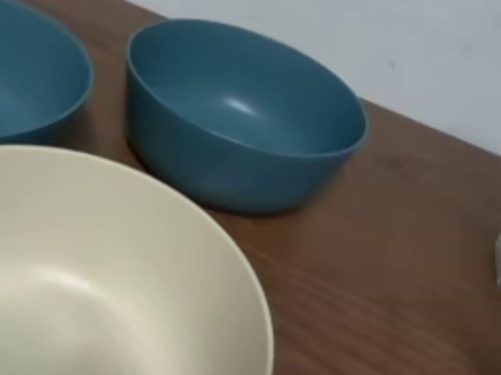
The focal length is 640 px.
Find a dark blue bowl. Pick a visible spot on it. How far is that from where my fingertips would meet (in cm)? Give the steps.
Where the fingertips would meet: at (211, 357), depth ≈ 9.5 cm
Dark blue bowl: at (246, 120), depth ≈ 50.1 cm
Ahead = object depth - fingertip depth = 50.1 - 9.5 = 40.6 cm
Right of the fingertips ≈ 2.3 cm
Down from the fingertips ≈ -4.2 cm
Total distance = √(ahead² + right² + down²) = √(40.6² + 2.3² + (-4.2)²) = 40.9 cm
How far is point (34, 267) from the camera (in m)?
0.303
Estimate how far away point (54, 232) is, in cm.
30.4
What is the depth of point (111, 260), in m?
0.305
